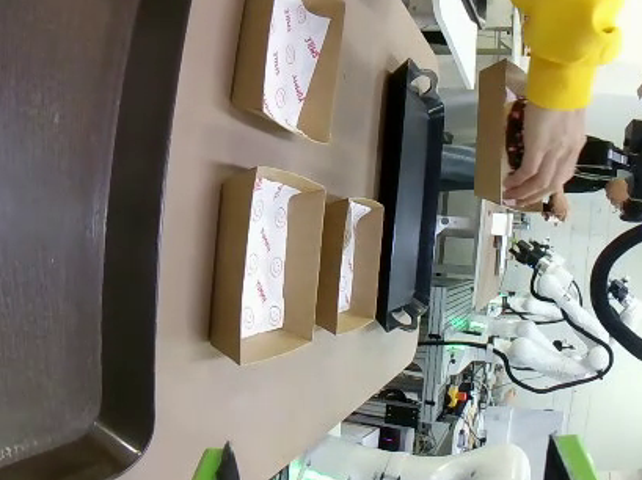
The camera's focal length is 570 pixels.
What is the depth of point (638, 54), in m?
3.95
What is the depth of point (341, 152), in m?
0.62
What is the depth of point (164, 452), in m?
0.35
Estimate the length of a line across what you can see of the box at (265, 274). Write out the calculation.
True size: about 15.5 cm
Opposite edges: (258, 360), (275, 170)
Size in pixels = sqrt((275 - 258)^2 + (360 - 170)^2) = 191 px
